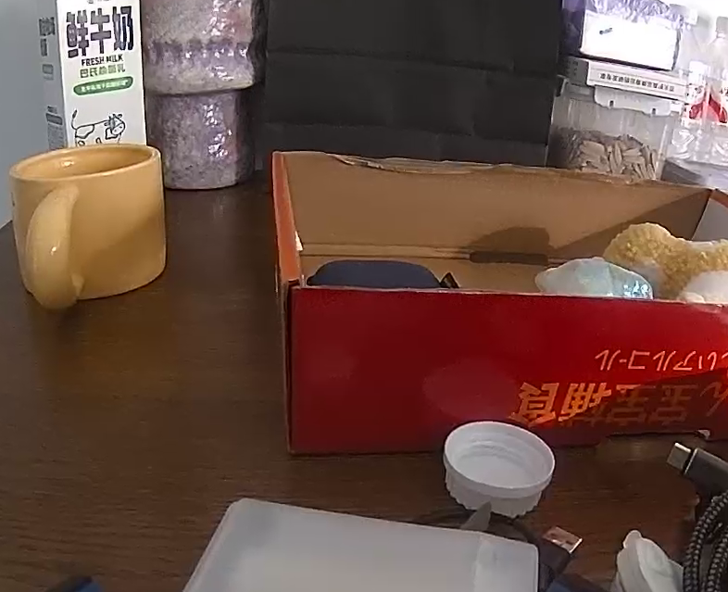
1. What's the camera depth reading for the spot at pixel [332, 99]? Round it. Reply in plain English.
Maybe 0.60 m.
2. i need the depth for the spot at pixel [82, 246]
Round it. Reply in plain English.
The spot at pixel [82, 246] sits about 0.37 m away.
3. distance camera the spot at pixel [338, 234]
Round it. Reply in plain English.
That's 0.46 m.
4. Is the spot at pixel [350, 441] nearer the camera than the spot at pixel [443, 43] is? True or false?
true
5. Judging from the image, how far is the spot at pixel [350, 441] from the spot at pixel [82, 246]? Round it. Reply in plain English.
It comes to 0.21 m.
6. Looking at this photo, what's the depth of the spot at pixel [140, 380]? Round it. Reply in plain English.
Looks like 0.31 m.
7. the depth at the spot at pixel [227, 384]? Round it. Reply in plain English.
About 0.31 m.
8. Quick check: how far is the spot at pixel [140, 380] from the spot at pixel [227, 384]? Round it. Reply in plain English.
Best guess: 0.04 m.
